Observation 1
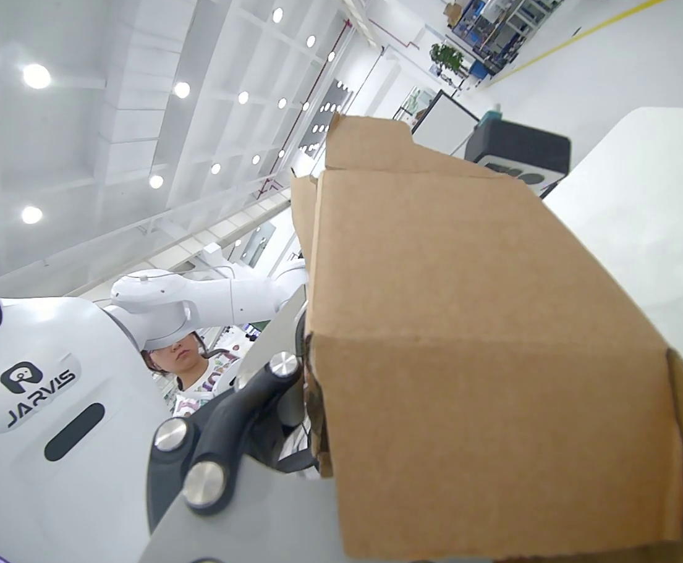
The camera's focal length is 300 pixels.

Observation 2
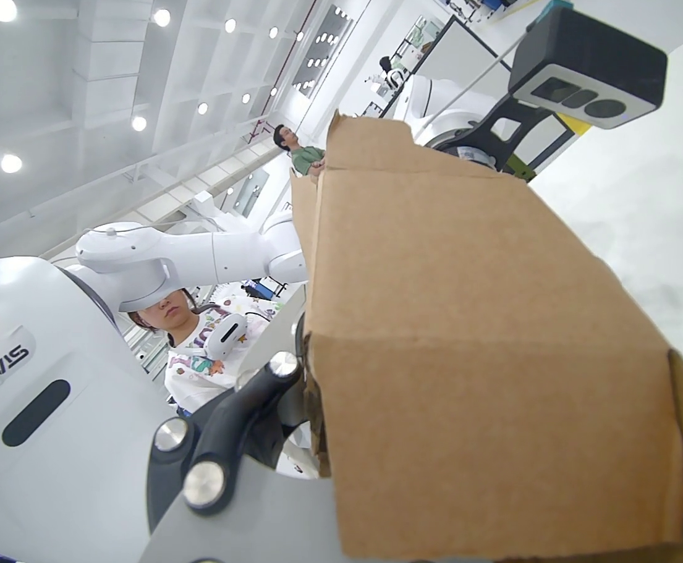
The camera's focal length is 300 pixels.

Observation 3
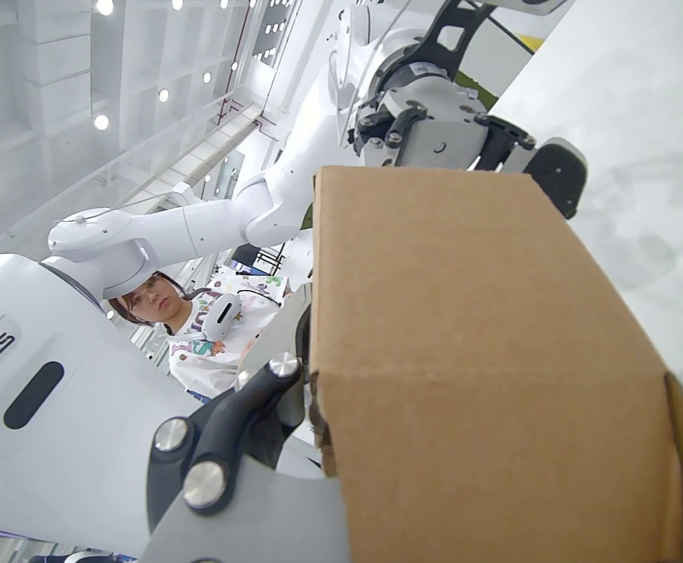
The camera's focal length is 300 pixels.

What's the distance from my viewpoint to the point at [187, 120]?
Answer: Estimated at 5.69 m.
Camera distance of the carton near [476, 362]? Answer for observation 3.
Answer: The camera is 0.06 m from the carton near [476, 362].
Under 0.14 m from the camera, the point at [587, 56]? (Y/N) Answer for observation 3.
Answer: N
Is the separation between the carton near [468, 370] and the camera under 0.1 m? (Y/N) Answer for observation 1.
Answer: Y
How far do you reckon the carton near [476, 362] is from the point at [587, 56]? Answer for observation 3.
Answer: I'd say 0.47 m.
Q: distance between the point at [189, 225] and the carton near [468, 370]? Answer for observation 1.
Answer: approx 6.72 m
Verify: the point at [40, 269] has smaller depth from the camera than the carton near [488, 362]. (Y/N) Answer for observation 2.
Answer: N
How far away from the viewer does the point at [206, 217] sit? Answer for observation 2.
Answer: The depth is 5.70 m.
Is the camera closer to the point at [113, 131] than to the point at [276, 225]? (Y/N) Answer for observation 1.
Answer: Y
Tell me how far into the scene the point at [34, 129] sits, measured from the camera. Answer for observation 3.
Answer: Depth: 3.47 m.
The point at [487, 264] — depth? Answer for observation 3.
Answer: 0.08 m.
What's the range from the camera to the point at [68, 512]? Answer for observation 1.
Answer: Maybe 0.27 m.
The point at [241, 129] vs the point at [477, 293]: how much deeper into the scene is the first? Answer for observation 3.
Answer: Approximately 6.12 m.
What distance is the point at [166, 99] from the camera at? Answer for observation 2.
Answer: 4.48 m from the camera.
